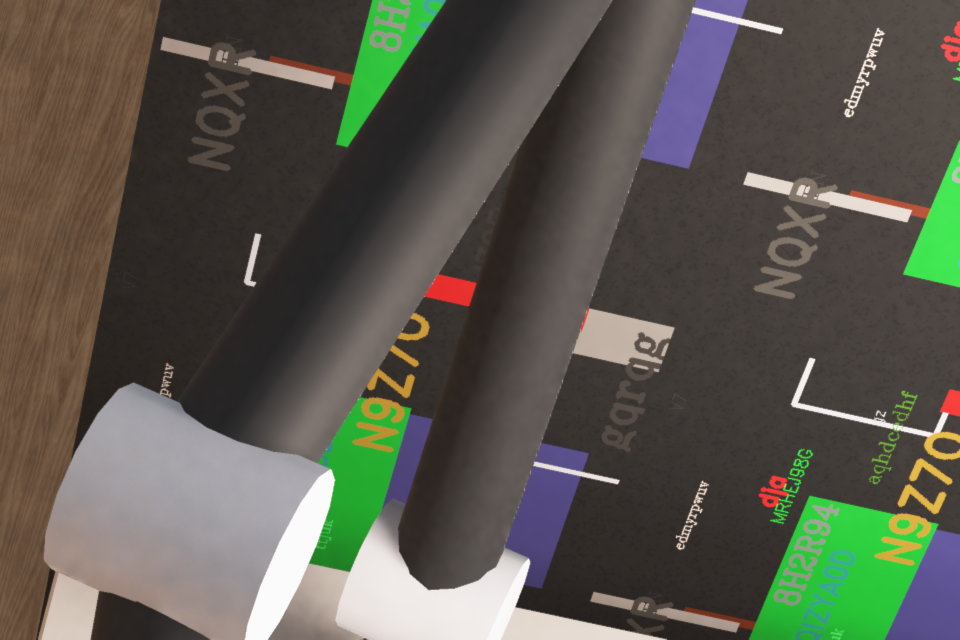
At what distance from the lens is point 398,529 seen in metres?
1.372

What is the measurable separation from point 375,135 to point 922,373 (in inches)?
26.06

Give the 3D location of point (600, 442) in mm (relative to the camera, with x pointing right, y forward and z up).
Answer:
(72, 1624, -73)

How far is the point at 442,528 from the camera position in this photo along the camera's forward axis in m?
1.340

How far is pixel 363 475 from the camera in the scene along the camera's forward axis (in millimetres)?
1650

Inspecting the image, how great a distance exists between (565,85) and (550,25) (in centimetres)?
18.8

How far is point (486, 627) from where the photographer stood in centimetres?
135.5

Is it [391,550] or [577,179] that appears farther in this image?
[391,550]

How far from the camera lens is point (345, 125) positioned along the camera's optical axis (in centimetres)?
149.6

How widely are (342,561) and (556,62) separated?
0.721m

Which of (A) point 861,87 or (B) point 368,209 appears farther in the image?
(A) point 861,87

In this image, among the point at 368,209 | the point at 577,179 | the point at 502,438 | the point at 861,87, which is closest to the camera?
the point at 368,209

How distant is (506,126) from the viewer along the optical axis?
1009mm

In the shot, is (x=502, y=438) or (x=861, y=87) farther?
(x=861, y=87)

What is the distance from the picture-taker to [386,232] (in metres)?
0.975

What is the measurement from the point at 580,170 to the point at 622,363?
37.6 cm

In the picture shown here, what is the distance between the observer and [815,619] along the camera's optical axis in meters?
1.702

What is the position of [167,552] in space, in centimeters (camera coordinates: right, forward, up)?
(-10.5, 91.5, -7.8)

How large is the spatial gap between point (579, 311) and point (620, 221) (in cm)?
25.4

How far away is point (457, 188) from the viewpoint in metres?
0.993

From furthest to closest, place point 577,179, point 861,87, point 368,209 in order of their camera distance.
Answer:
point 861,87 > point 577,179 > point 368,209

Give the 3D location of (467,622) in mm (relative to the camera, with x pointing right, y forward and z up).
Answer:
(-6, 1357, -151)
